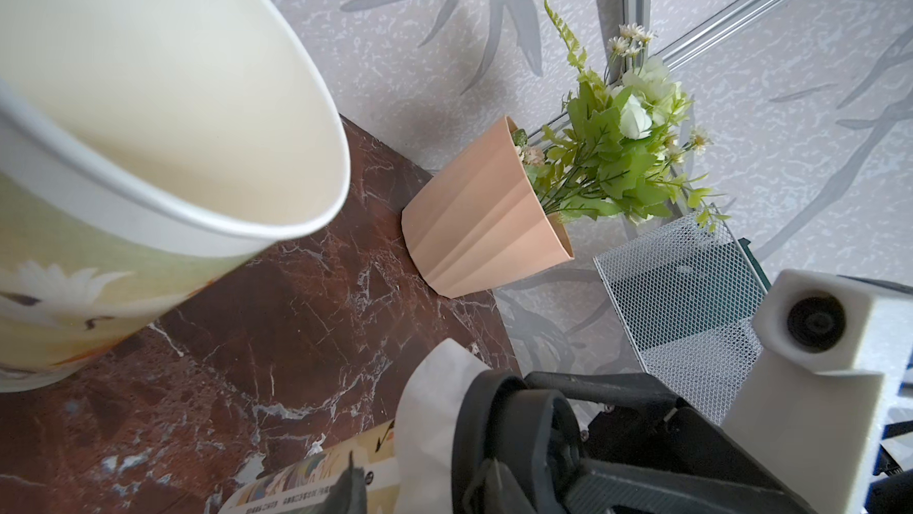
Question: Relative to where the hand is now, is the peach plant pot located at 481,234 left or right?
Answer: Right

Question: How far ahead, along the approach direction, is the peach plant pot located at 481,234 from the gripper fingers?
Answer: Approximately 336 mm

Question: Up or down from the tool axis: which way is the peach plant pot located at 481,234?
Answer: Down

